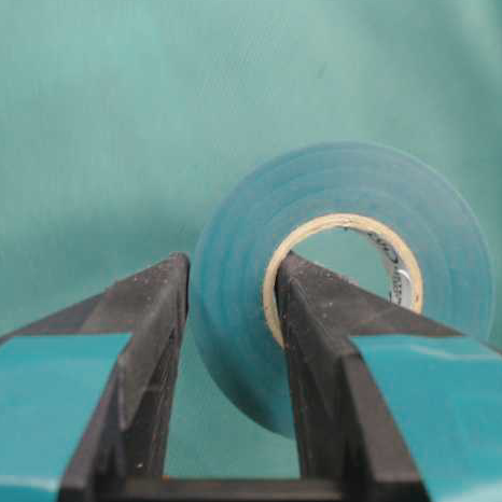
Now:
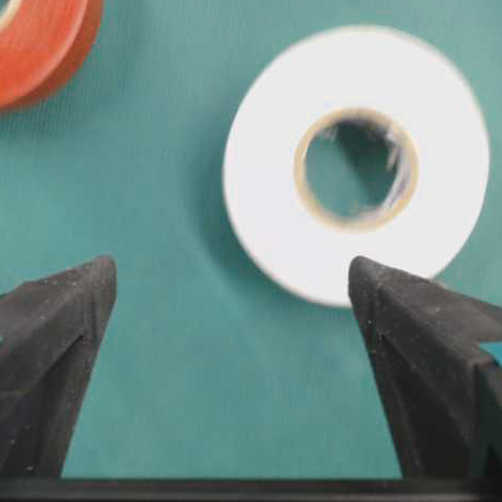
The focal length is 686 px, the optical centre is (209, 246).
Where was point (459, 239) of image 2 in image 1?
out of view
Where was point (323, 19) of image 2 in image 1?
out of view
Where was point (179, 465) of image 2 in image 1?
out of view
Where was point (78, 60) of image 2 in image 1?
out of view
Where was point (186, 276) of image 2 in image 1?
out of view
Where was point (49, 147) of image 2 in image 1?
out of view
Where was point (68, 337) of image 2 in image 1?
on the gripper
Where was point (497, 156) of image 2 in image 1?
out of view
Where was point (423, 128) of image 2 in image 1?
out of view
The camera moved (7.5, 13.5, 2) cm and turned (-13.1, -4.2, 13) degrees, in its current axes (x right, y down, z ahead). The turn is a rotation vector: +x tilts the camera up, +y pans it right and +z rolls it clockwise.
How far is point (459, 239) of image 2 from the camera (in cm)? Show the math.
Match in image 1: out of view, so can't triangulate
Estimated depth ≈ 20.1 cm
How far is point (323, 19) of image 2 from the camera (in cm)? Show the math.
Match in image 1: out of view, so can't triangulate
Estimated depth ≈ 21.5 cm
